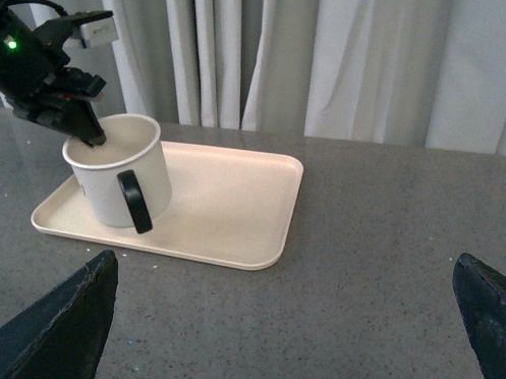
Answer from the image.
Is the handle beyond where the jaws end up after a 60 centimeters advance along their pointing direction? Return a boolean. false
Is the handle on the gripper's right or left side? left
